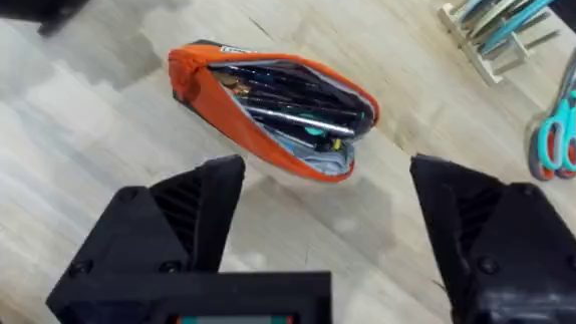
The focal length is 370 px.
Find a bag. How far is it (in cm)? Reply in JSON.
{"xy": [217, 93], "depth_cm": 34.6}
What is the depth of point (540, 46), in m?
0.530
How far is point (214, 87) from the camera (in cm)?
34.2
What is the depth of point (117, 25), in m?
0.415
